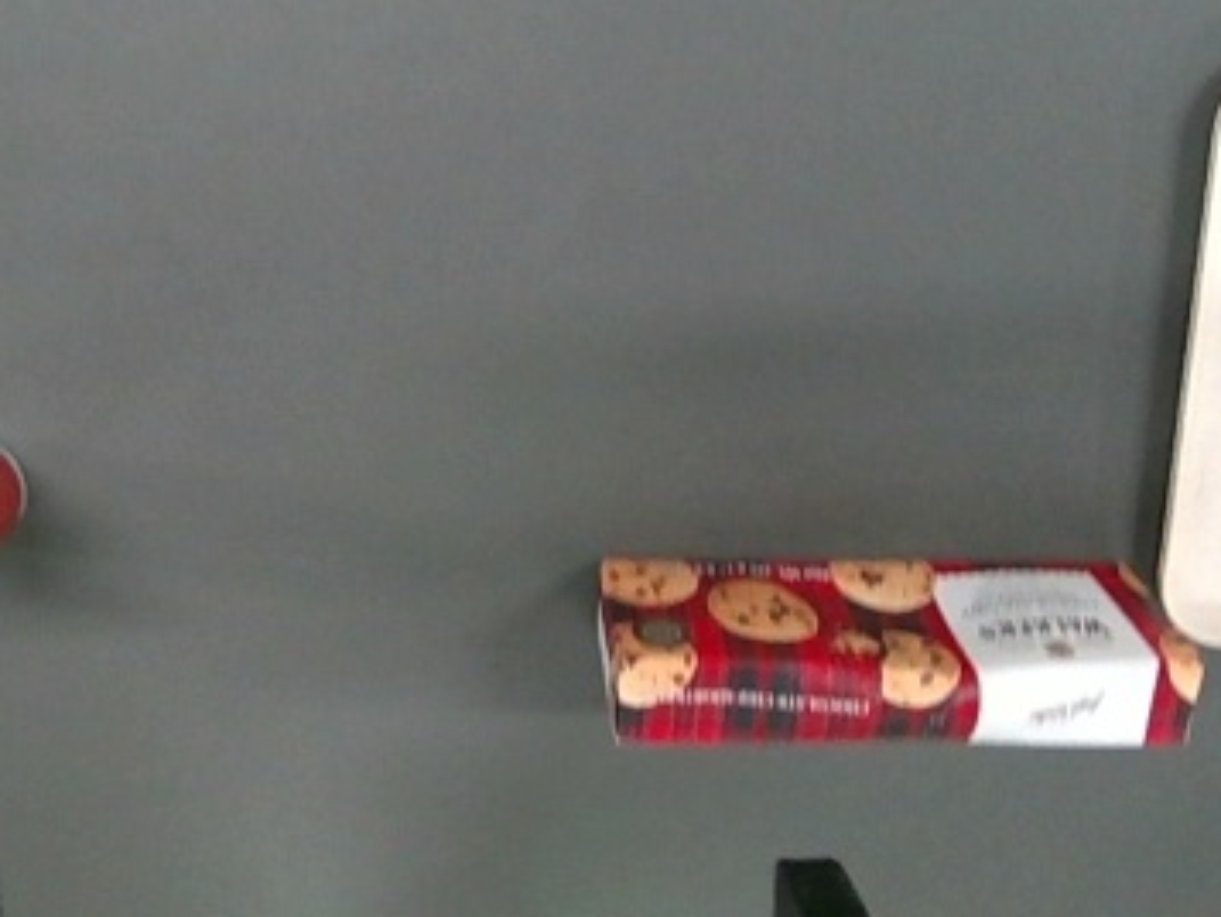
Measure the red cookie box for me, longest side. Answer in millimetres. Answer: About 241mm
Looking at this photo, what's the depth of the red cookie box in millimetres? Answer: About 537mm
